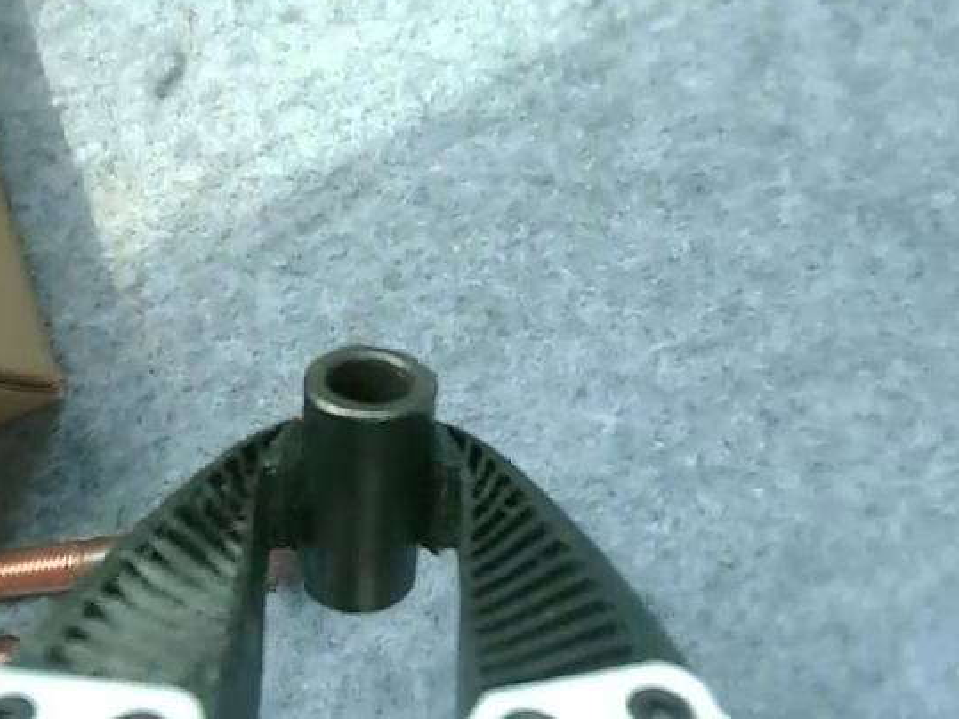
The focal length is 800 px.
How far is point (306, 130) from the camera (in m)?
0.187
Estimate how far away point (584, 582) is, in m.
0.091
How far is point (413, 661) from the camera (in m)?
0.162
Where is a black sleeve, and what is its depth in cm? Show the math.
Location: (363, 492)
Opposite edges: (343, 611), (384, 349)
Span in the image = √((384 − 343)² + (611 − 349)²) = 265 px
Actual span ≈ 3.9 cm
Distance = focal length × actual span / span in the image = 800 × 3.9 / 265 = 11.8 cm
